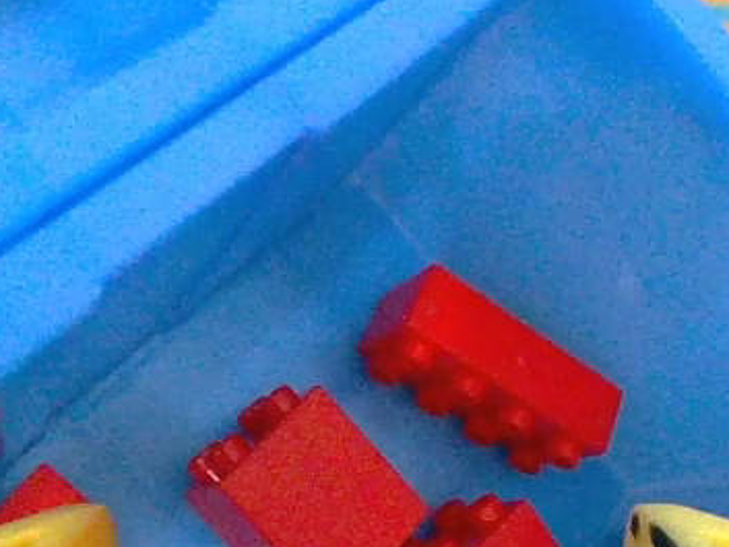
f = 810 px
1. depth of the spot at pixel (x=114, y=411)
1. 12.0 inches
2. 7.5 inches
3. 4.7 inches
2. 7.5 inches
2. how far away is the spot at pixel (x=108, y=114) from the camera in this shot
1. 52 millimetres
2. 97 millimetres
2. 97 millimetres
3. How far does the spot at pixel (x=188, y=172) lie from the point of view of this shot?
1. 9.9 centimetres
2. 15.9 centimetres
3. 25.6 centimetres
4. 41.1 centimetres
1. 9.9 centimetres
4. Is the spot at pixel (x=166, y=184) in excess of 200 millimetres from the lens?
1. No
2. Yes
1. No
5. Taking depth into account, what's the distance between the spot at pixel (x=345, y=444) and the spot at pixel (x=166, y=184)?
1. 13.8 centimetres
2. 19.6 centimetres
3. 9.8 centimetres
3. 9.8 centimetres
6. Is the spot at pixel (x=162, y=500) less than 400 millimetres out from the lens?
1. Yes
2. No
1. Yes
